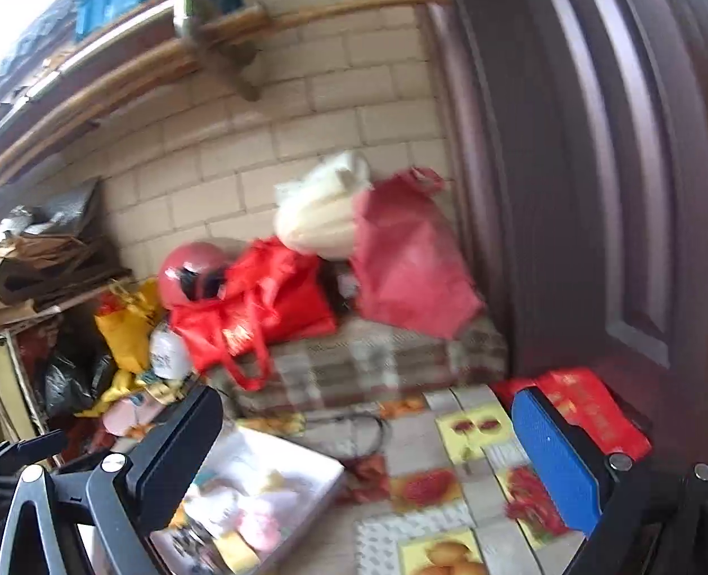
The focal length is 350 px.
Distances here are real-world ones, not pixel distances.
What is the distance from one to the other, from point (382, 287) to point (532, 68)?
0.62m

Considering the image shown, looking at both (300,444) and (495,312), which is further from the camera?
(495,312)

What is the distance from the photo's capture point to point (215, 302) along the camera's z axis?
0.79 meters

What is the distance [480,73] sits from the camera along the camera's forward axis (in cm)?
61.6

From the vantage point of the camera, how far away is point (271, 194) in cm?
104.6

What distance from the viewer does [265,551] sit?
0.35 metres

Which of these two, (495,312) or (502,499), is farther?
(495,312)

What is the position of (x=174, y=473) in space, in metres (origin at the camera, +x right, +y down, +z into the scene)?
(-0.048, 0.050, 0.074)

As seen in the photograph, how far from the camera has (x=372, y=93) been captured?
3.187 feet

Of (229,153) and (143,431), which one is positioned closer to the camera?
(143,431)

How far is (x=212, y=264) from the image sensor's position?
91.3 centimetres

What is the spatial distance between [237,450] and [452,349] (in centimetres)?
49.3

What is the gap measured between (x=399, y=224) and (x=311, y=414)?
44.8 centimetres

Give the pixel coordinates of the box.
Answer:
(314,485)

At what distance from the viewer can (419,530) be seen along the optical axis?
0.38 meters

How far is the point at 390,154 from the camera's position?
101.3 centimetres

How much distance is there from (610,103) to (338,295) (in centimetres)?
80.4

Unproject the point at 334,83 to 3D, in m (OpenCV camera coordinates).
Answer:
(-0.069, -0.644, 0.966)
